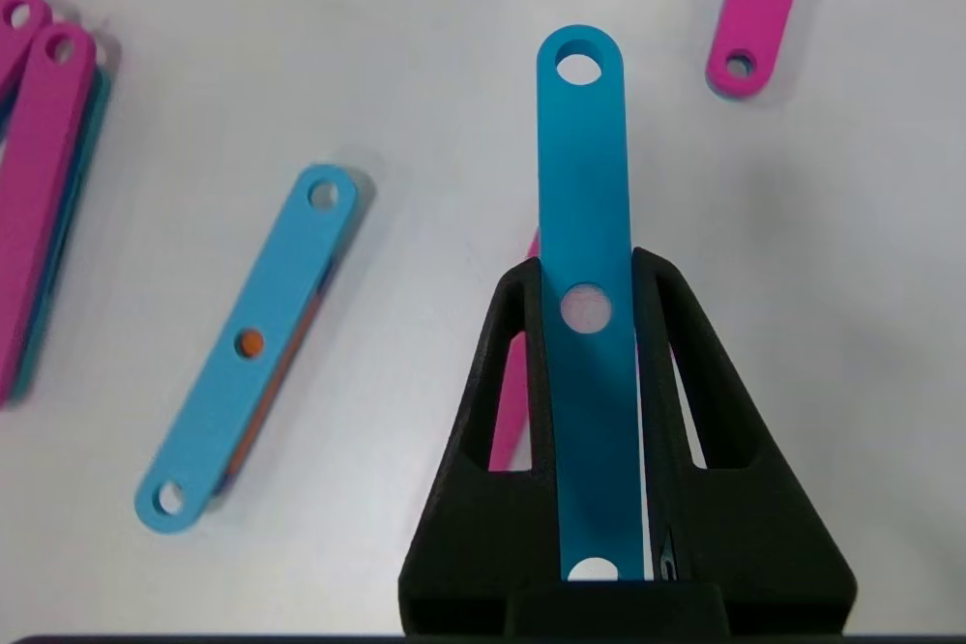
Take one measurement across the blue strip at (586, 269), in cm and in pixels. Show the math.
Real size ~ 11.0 cm
Endpoints: (574, 25), (602, 557)
Apparent size = sqrt((602 - 574)**2 + (557 - 25)**2) = 533 px
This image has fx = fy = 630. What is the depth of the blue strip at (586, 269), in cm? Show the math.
Distance = focal length * real size / apparent size = 630 * 11.0 / 533 = 13.0 cm
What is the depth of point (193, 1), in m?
0.216
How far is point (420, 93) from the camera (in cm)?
20.7
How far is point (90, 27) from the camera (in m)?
0.216
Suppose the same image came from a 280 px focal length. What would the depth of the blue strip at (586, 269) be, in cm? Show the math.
Distance = focal length * real size / apparent size = 280 * 11.0 / 533 = 5.8 cm
